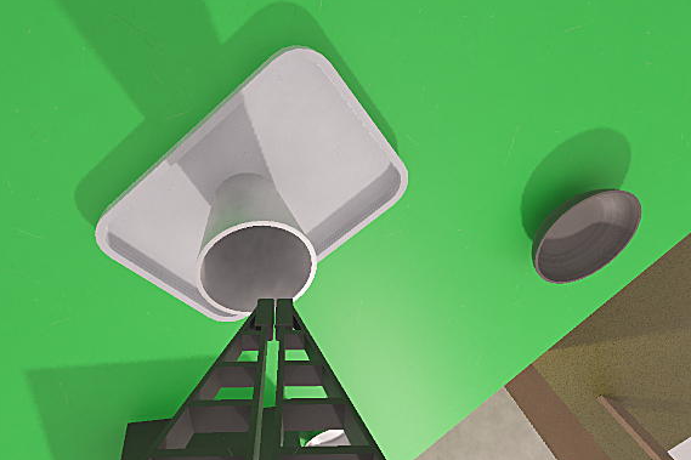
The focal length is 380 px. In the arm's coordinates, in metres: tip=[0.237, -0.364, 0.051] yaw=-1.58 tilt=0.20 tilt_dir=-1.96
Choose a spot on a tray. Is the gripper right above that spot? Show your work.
Tray: at (273, 141)
Spot straight below the gripper: (258, 219)
Offset right in the image ≈ 0.020 m
Offset up in the image ≈ 0.017 m
Image right, in the arm's axes = (cos(yaw), sin(yaw)) = (cos(-1.58), sin(-1.58)) = (-0.009, -1.000)
Image up, in the arm's axes = (-sin(yaw), cos(yaw)) = (1.000, -0.009)
Move = offset right × image right + offset up × image up = 0.020 × (-0.009, -1.000) + 0.017 × (1.000, -0.009) = (0.017, -0.020) m
New position = tip + move = (0.237, -0.364) + (0.017, -0.020) = (0.254, -0.384) m
Distance to move = √(0.017² + (-0.020)²) = 0.026 m
Lined up (within 0.02 m)? 0.026 ≥ 0.02, so no
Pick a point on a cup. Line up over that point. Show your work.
Cup: at (253, 249)
Spot straight below the gripper: (258, 219)
Offset right in the image ≈ -0.002 m
Offset up in the image ≈ -0.057 m
Image right, in the arm's axes = (cos(yaw), sin(yaw)) = (cos(-1.58), sin(-1.58)) = (-0.009, -1.000)
Image up, in the arm's axes = (-sin(yaw), cos(yaw)) = (1.000, -0.009)
Move = offset right × image right + offset up × image up = -0.002 × (-0.009, -1.000) + (-0.057) × (1.000, -0.009) = (-0.057, 0.003) m
New position = tip + move = (0.237, -0.364) + (-0.057, 0.003) = (0.180, -0.361) m
Distance to move = √((-0.057)² + 0.003²) = 0.057 m
Lined up already (within 0.02 m)? 0.057 ≥ 0.02, so no
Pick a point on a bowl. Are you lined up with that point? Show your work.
Bowl: at (584, 234)
Spot straight below the gripper: (258, 219)
Offset right in the image ≈ 0.344 m
Offset up in the image ≈ -0.115 m
Image right, in the arm's axes = (cos(yaw), sin(yaw)) = (cos(-1.58), sin(-1.58)) = (-0.009, -1.000)
Image up, in the arm's axes = (-sin(yaw), cos(yaw)) = (1.000, -0.009)
Move = offset right × image right + offset up × image up = 0.344 × (-0.009, -1.000) + (-0.115) × (1.000, -0.009) = (-0.118, -0.343) m
New position = tip + move = (0.237, -0.364) + (-0.118, -0.343) = (0.119, -0.707) m
Distance to move = √((-0.118)² + (-0.343)²) = 0.363 m
Lined up (within 0.02 m)? 0.363 ≥ 0.02, so no
